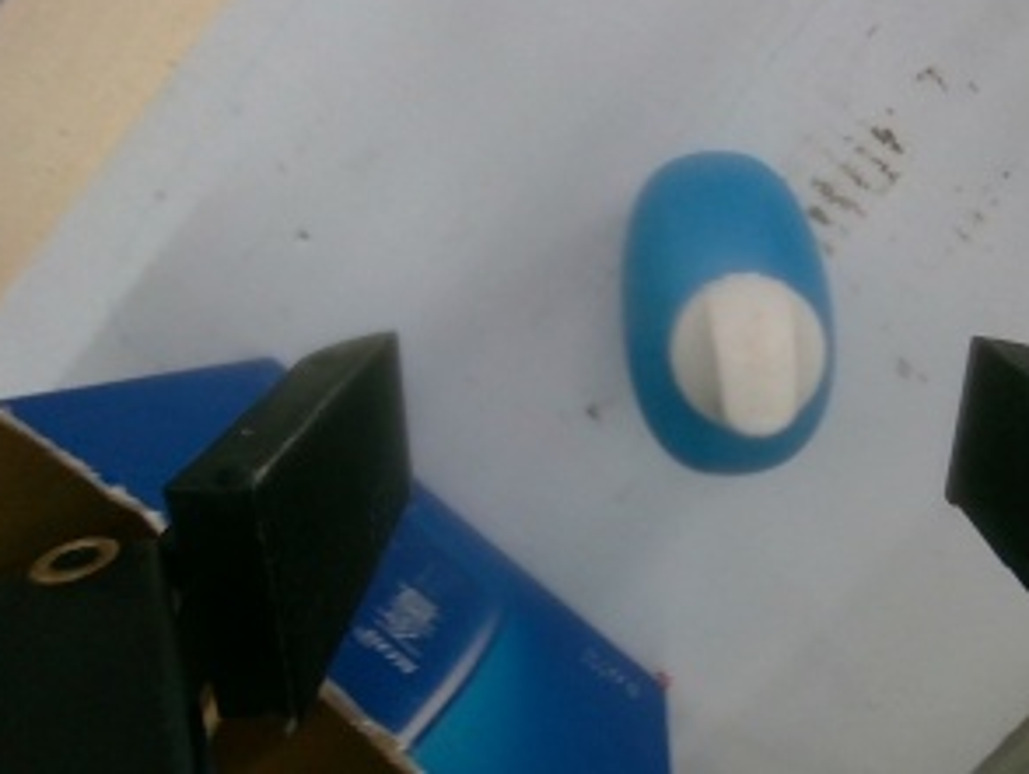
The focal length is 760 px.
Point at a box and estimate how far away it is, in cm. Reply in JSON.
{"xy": [477, 688], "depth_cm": 25.0}
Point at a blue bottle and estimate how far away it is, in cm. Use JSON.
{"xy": [726, 299], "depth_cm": 15.8}
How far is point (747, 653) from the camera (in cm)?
36.4
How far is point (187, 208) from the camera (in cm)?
34.9
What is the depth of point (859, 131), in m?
0.337
